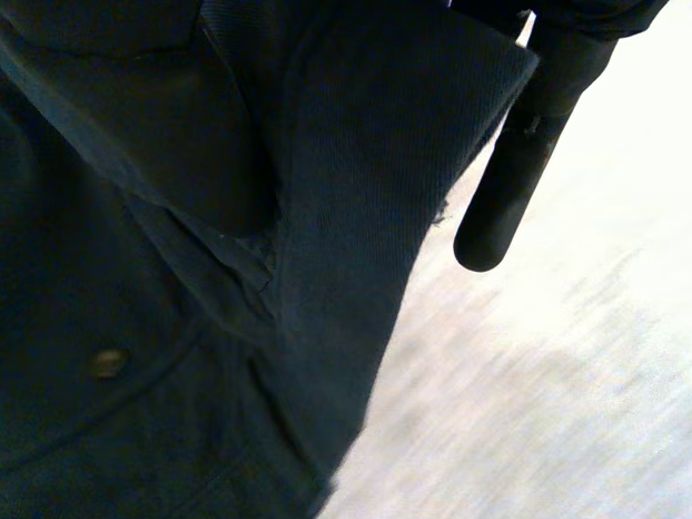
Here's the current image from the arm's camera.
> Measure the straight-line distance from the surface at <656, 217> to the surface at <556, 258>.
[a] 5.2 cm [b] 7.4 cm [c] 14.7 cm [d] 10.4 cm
c
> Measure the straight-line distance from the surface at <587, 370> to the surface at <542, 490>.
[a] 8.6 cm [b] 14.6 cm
b
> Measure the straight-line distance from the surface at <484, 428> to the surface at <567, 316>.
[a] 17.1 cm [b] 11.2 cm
a
